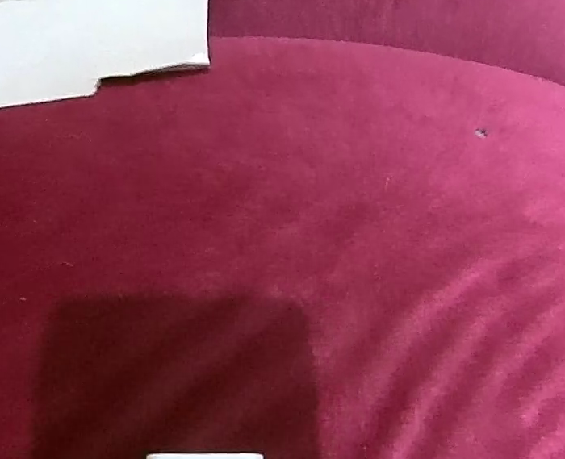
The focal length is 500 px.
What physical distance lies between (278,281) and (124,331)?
5.9 cm

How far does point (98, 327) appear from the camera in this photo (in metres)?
0.162

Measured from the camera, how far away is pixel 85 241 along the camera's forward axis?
0.183 m

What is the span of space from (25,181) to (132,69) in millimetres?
90

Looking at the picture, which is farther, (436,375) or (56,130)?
(56,130)

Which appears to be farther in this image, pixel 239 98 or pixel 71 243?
pixel 239 98

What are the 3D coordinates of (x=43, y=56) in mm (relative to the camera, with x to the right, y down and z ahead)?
(-125, -103, 244)

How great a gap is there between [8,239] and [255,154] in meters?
0.113

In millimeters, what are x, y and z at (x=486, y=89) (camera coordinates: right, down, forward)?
(139, -101, 311)

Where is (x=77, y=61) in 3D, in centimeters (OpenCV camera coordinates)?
(-10.7, -9.8, 24.7)

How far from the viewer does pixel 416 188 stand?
229mm

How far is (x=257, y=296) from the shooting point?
17.9 centimetres

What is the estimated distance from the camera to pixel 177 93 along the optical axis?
0.247m

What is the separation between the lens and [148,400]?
0.149 metres

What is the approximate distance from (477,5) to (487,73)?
5.3cm

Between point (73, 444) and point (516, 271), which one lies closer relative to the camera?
point (73, 444)

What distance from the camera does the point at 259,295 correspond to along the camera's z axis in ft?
0.588

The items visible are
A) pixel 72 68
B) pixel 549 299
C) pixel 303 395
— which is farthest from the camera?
pixel 72 68

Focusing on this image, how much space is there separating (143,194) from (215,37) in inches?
5.44

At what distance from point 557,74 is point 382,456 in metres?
0.367

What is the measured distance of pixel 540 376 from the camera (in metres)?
0.182

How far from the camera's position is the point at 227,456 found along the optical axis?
10.2 cm

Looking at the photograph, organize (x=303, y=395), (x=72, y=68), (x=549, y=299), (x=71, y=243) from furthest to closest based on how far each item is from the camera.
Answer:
(x=72, y=68) → (x=549, y=299) → (x=71, y=243) → (x=303, y=395)
